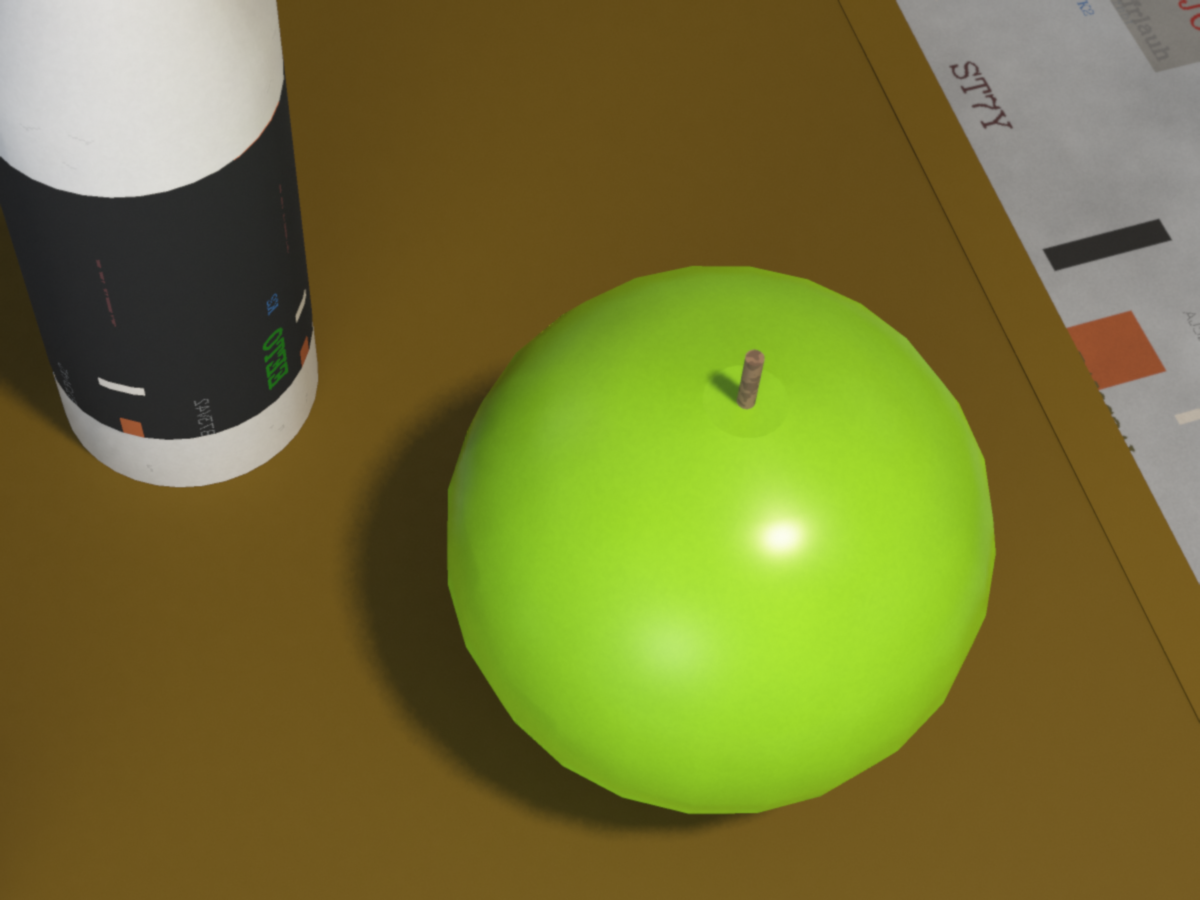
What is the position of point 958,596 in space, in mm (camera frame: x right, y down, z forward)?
(49, 20, 281)

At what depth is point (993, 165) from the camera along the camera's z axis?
2.209 feet

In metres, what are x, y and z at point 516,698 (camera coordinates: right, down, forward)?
(-0.012, 0.034, 0.288)

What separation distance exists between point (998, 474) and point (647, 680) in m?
0.109

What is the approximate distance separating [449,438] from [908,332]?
0.278 ft

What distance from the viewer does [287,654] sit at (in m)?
0.331

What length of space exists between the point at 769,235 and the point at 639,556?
5.03 inches

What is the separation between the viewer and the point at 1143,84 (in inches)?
27.37

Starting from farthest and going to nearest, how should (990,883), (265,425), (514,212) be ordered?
(514,212) → (265,425) → (990,883)

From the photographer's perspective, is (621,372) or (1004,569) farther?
(1004,569)

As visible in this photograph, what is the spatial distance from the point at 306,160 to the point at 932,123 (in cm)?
11.9

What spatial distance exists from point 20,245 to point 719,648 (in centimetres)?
12.0

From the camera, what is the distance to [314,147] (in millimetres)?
386

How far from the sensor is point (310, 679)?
0.329m

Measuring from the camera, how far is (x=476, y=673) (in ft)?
1.087

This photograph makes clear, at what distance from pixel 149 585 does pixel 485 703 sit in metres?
0.058

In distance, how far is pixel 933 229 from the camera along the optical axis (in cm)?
38.3

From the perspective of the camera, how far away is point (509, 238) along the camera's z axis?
14.85 inches

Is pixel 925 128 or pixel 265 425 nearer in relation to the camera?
pixel 265 425

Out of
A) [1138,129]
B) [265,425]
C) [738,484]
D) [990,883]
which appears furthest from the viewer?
[1138,129]

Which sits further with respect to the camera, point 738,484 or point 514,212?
point 514,212

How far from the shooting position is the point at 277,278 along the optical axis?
0.316m

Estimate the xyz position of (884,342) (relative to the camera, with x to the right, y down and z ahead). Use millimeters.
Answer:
(39, -15, 288)
